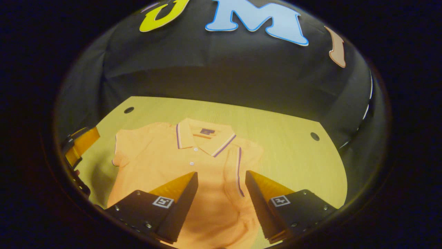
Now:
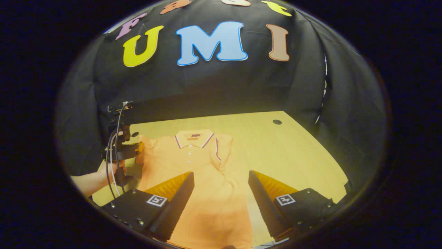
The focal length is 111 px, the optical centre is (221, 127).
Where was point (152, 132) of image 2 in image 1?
[150, 111]
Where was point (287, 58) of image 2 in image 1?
[344, 65]
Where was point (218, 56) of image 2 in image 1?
[268, 30]
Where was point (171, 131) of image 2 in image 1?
[174, 115]
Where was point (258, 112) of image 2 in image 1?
[295, 116]
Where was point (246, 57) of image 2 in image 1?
[306, 43]
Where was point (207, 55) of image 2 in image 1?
[252, 25]
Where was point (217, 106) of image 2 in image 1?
[248, 94]
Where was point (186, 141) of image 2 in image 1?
[192, 139]
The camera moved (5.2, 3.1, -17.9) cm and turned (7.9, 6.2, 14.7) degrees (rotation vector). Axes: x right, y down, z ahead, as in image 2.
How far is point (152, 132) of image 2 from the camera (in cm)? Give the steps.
Match in image 1: (150, 111)
Lens distortion: too large to triangulate
Depth: about 50.9 cm
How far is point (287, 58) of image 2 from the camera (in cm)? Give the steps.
Match in image 1: (344, 65)
Lens distortion: too large to triangulate
Depth: about 43.5 cm
